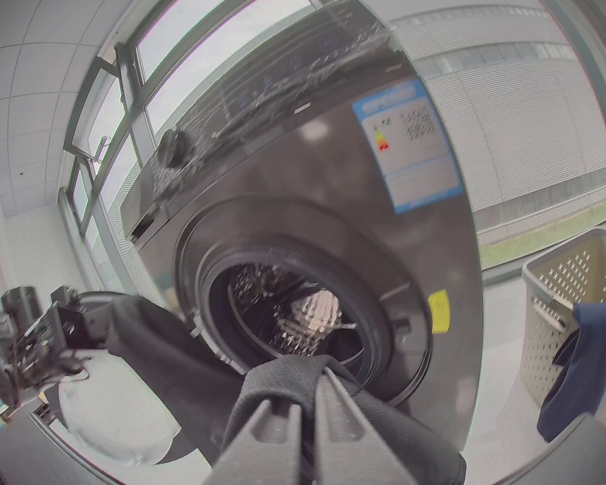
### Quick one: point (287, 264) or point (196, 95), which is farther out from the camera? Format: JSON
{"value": "point (196, 95)"}

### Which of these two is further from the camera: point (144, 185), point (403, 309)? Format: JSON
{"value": "point (144, 185)"}

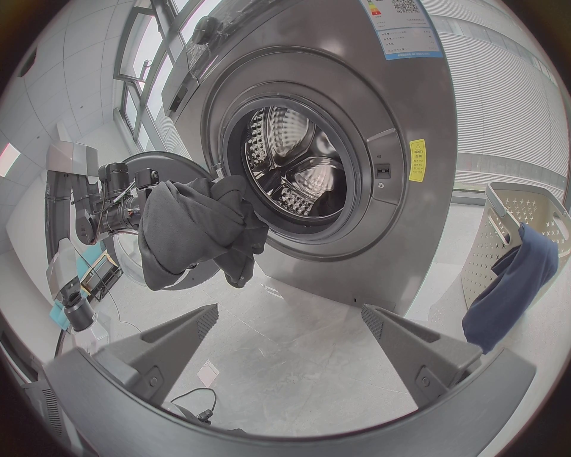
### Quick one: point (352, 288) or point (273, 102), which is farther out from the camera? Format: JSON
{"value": "point (352, 288)"}

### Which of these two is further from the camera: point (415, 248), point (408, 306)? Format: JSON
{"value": "point (408, 306)"}

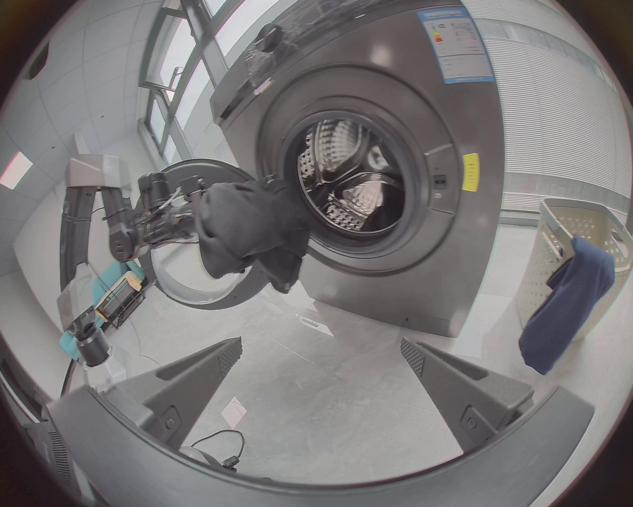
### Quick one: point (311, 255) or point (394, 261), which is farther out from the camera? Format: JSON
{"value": "point (311, 255)"}

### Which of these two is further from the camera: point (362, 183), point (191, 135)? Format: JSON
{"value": "point (191, 135)"}

